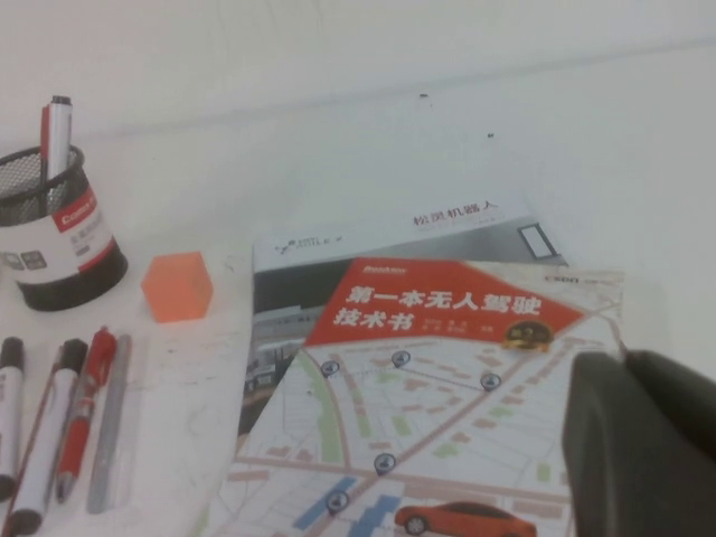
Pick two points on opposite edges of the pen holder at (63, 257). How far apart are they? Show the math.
Actual size ~ 12.8 cm
Edge pixels: (19, 152), (81, 303)
Size in the image = sqrt((81 - 19)**2 + (303 - 152)**2) = 163 px
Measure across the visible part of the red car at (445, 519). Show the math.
Actual size ~ 5.4 cm
Edge pixels: (394, 519), (520, 519)
Size in the image = 520 - 394 = 126 px
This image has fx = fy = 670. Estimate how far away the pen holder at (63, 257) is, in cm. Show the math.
Distance from the camera = focal length * actual size / size in the image = 670 * 12.8 / 163 = 52.6 cm
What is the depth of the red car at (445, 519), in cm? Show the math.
Distance from the camera = focal length * actual size / size in the image = 670 * 5.4 / 126 = 28.7 cm
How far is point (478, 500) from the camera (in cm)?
29.8
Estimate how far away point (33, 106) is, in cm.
79.5
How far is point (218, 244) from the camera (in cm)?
56.2
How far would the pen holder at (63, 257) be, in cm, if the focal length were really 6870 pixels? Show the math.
Distance from the camera = focal length * actual size / size in the image = 6870 * 12.8 / 163 = 539.5 cm
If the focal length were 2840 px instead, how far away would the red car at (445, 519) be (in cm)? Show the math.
Distance from the camera = focal length * actual size / size in the image = 2840 * 5.4 / 126 = 121.7 cm
